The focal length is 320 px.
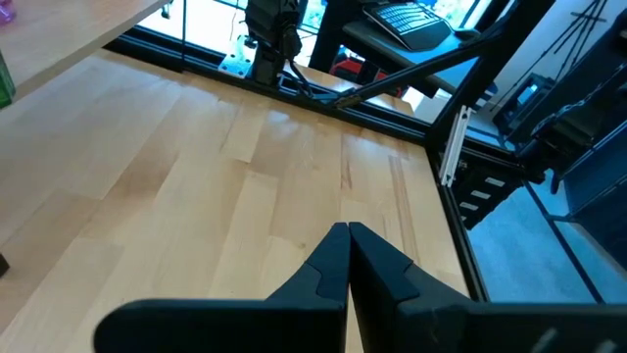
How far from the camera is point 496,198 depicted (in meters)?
0.73

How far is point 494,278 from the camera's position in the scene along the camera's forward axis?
1.72 meters

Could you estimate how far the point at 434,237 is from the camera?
0.48m

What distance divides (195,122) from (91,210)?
200 millimetres

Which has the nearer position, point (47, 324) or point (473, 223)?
point (47, 324)

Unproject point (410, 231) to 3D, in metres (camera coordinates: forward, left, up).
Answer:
(0.474, -0.142, -0.078)

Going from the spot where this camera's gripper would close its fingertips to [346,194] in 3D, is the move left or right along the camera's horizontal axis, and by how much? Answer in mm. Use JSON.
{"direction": "right", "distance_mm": 35}

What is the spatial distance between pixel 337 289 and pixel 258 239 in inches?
12.97

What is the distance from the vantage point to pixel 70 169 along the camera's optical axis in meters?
0.36

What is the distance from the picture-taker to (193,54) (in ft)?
1.97

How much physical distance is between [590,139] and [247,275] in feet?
2.23

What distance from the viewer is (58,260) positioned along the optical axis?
29.3cm

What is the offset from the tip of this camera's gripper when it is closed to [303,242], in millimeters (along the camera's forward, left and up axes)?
(287, 27, -59)

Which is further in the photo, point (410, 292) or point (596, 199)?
point (596, 199)

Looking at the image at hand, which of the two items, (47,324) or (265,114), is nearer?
(47,324)

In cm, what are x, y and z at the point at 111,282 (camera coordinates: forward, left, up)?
(29.4, 19.2, -9.6)

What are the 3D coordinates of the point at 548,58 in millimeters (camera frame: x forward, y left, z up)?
(3082, -2278, 1194)

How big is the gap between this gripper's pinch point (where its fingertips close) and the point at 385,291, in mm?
45

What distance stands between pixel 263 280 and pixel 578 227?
2.89 meters

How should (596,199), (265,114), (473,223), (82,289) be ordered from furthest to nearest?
(596,199), (473,223), (265,114), (82,289)

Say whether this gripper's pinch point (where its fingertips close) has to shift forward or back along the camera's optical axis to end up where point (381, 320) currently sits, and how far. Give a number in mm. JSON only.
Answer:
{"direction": "back", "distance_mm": 41}

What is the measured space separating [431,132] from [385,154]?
0.417 ft

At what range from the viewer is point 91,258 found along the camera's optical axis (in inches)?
11.95

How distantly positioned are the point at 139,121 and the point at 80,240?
0.655ft

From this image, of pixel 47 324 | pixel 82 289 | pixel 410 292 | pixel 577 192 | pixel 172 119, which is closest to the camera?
pixel 410 292

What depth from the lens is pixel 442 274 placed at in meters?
0.44

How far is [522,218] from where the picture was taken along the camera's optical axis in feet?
7.32
